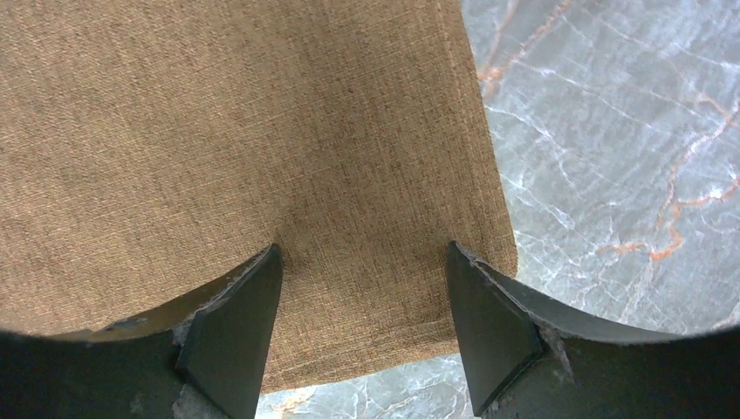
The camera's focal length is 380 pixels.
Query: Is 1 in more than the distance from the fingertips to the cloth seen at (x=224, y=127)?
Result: no
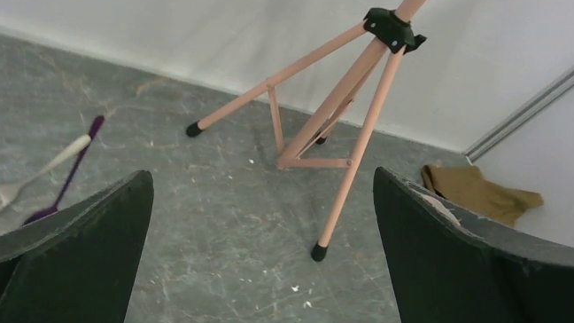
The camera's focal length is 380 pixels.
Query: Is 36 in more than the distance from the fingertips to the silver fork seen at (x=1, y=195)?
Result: yes
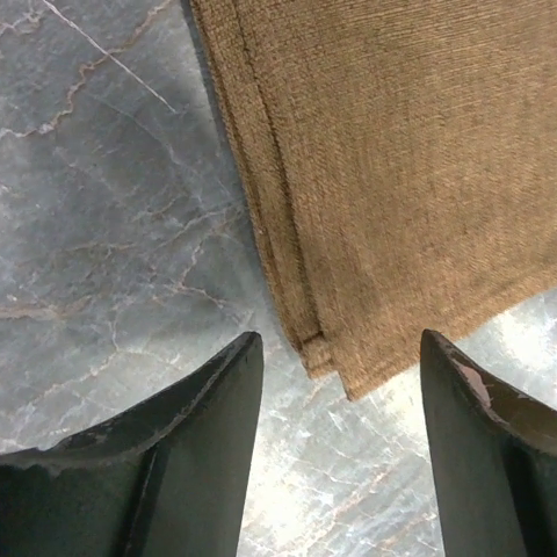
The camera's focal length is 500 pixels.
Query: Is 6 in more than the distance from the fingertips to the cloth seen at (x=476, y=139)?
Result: yes
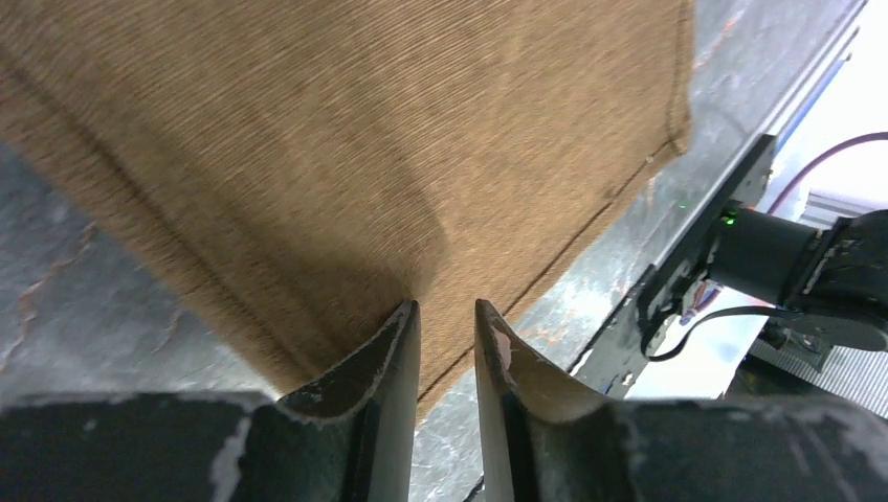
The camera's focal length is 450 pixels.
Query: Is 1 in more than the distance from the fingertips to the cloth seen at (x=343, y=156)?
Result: no
